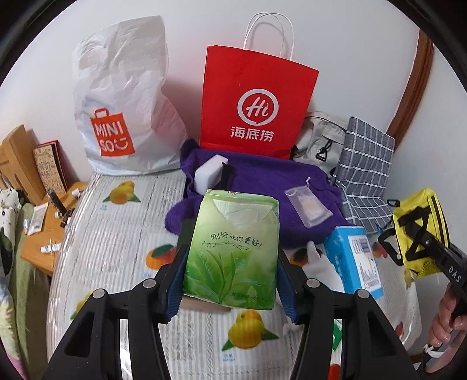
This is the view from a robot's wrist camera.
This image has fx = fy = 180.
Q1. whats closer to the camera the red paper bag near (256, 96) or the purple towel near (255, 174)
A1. the red paper bag

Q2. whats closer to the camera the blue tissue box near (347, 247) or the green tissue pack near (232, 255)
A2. the green tissue pack

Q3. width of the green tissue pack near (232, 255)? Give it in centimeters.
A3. 5.1 centimeters

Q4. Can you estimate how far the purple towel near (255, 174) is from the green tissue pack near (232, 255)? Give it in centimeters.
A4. 34.1 centimeters

